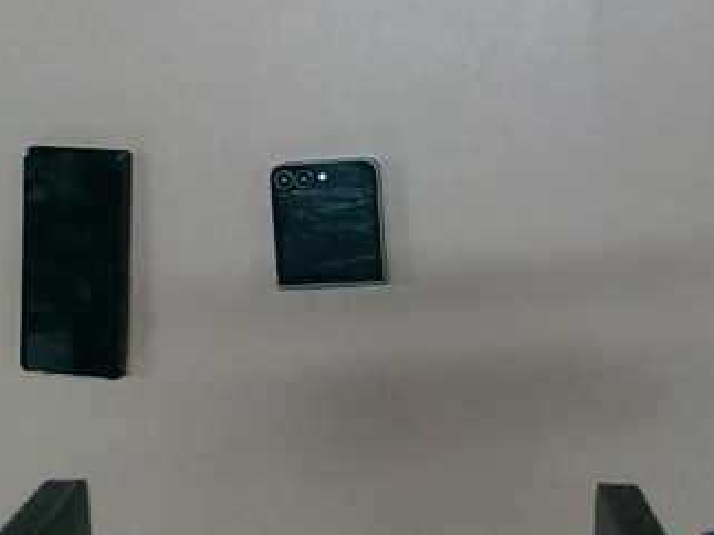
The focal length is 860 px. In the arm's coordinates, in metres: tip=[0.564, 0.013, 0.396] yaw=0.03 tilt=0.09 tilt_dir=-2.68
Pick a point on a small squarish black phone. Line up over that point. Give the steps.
Small squarish black phone: pixel (326, 197)
Spot straight below the gripper: (435, 196)
Error right in the picture ~ -0.072 m
Error up in the picture ~ -0.001 m
Picture right, in the arm's axes = (cos(yaw), sin(yaw)) = (cos(0.03), sin(0.03)) = (1.000, 0.030)
Picture up, in the arm's axes = (-sin(yaw), cos(yaw)) = (-0.030, 1.000)
Move = error right * picture right + error up * picture up = -0.072 * (1.000, 0.030) + (-0.001) * (-0.030, 1.000) = (-0.072, -0.003) m
New position = tip + move = (0.564, 0.013) + (-0.072, -0.003) = (0.492, 0.010) m
Distance to move = sqrt((-0.072)**2 + (-0.003)**2) = 0.072 m
Lined up before moving (within 0.02 m)? 0.072 >= 0.02, so no
